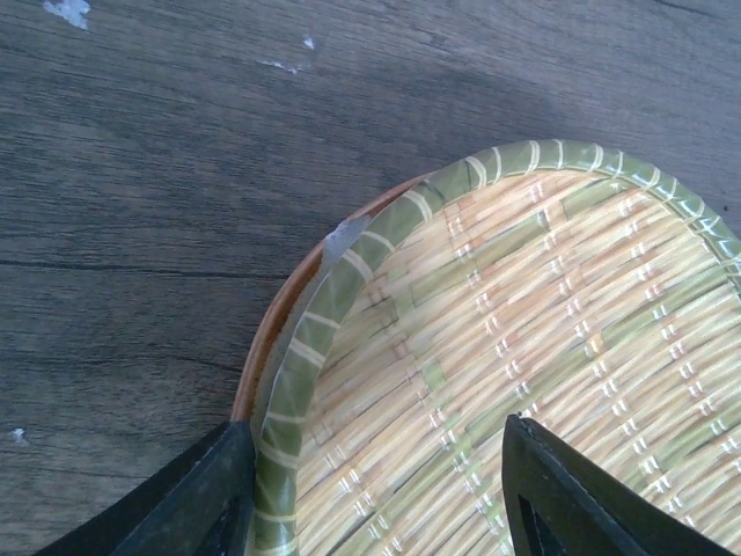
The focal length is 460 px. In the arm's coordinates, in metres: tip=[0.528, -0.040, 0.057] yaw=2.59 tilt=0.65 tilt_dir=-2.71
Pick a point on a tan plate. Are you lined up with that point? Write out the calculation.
Tan plate: at (549, 280)
Going straight down, the gripper lands at: (356, 433)
Offset right in the image ~ 0.058 m
Offset up in the image ~ 0.038 m
Image right, in the arm's axes = (cos(yaw), sin(yaw)) = (cos(2.59), sin(2.59)) = (-0.852, 0.524)
Image up, in the arm's axes = (-sin(yaw), cos(yaw)) = (-0.524, -0.852)
Move = offset right * image right + offset up * image up = 0.058 * (-0.852, 0.524) + 0.038 * (-0.524, -0.852) = (-0.069, -0.002) m
New position = tip + move = (0.528, -0.040) + (-0.069, -0.002) = (0.459, -0.042) m
Length of the move = sqrt((-0.069)**2 + (-0.002)**2) = 0.069 m
Lined up (within 0.02 m)? 0.069 >= 0.02, so no
